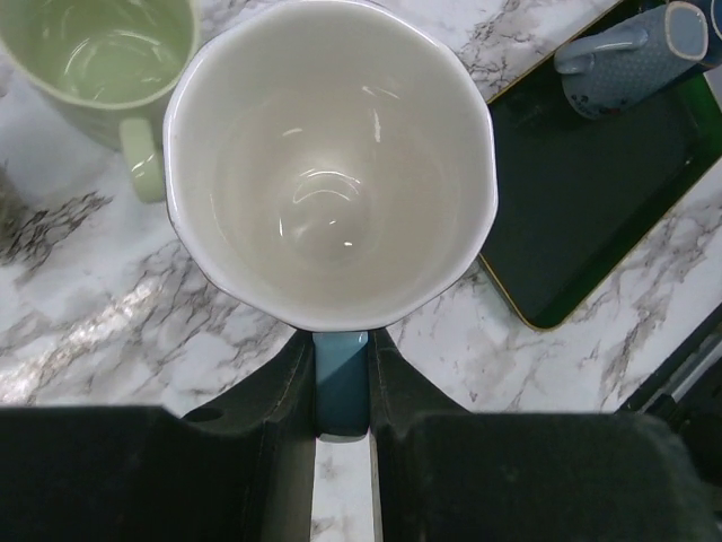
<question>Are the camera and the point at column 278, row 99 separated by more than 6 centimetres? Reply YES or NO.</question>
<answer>YES</answer>
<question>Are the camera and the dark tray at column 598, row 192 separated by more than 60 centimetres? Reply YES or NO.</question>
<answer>NO</answer>
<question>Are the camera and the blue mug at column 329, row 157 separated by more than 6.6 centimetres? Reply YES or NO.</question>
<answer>YES</answer>
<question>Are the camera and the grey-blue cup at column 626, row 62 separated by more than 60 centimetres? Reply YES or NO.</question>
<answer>NO</answer>
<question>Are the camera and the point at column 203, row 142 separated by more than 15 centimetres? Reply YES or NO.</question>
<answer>NO</answer>
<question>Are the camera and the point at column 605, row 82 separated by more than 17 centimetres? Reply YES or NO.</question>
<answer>YES</answer>
